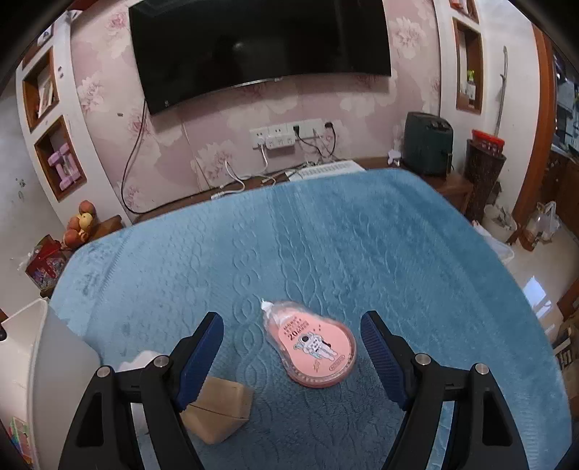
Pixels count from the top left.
Find the depth of point (154, 307). I need it in centimetres.
Answer: 18.8
What's the camera depth reading for point (313, 273) in centimetres?
Answer: 19.4
Is the separation between point (413, 94) and the camera under 57 cm?
Answer: No
